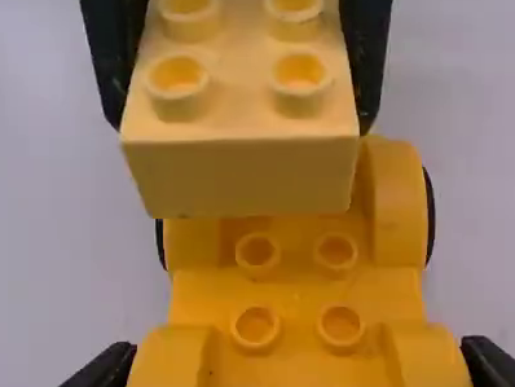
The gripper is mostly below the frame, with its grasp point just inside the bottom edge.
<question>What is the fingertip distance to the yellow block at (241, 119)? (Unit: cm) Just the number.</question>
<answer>5.0</answer>
